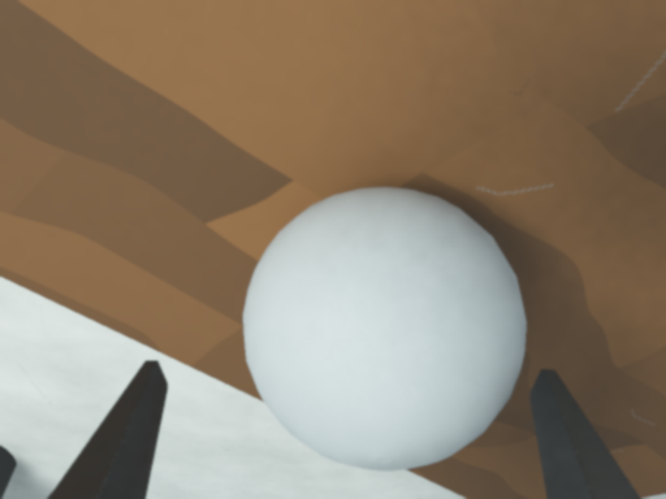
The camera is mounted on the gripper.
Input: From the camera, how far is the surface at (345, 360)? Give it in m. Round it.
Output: 0.10 m
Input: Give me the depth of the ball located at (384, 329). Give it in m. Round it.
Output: 0.10 m
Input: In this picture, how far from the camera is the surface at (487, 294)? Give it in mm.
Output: 107 mm
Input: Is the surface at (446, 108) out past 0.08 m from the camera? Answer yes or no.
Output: yes
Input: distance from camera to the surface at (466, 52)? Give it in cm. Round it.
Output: 12 cm
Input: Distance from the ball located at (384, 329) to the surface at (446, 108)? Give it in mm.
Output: 57 mm
